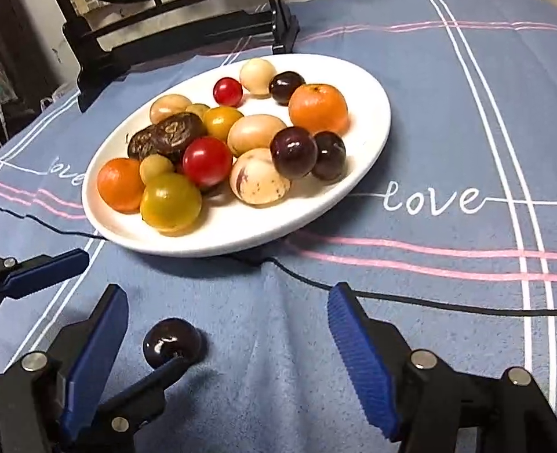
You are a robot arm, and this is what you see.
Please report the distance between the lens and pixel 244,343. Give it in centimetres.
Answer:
18.0 cm.
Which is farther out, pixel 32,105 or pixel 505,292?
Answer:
Pixel 32,105.
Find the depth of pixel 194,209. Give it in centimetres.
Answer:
22.8 cm.
